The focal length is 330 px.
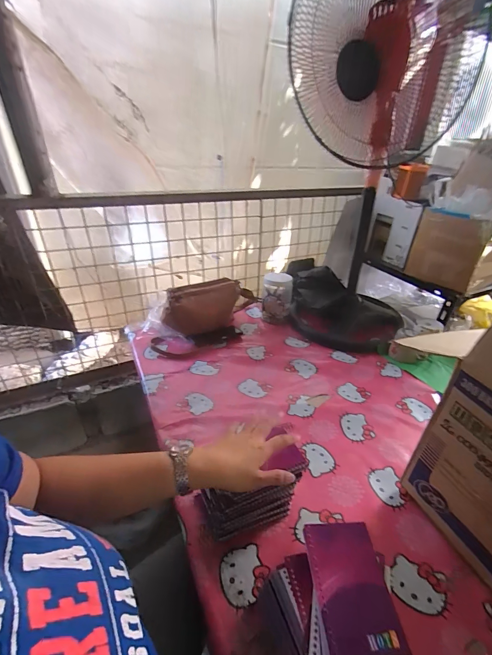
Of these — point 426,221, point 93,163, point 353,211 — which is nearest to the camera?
point 426,221

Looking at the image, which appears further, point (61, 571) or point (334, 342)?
point (334, 342)

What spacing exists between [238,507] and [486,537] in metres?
0.364

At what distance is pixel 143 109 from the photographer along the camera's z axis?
2.053 meters

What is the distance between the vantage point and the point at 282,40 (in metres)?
2.072

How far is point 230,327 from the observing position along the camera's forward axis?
1.103 meters

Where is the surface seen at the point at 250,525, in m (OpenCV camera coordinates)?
(0.008, 0.333, 0.515)

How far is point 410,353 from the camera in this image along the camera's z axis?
3.042ft

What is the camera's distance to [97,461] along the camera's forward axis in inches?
15.87

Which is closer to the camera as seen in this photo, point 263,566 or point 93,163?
point 263,566

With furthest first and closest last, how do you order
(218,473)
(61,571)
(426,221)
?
(426,221) → (218,473) → (61,571)

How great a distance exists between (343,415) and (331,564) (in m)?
0.429

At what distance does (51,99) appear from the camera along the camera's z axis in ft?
5.011

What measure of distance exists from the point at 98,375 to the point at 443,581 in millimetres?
1111

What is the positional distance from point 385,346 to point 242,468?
71.3 centimetres

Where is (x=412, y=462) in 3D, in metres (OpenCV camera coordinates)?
(0.298, 0.243, 0.545)

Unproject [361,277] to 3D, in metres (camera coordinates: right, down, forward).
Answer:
(0.533, -0.219, 1.486)

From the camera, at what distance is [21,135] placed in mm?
826

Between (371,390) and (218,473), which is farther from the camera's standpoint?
(371,390)

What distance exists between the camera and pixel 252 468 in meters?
0.419

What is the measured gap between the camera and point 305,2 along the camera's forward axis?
752 millimetres

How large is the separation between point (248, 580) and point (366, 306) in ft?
2.918

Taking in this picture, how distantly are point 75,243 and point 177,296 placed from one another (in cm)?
30.5
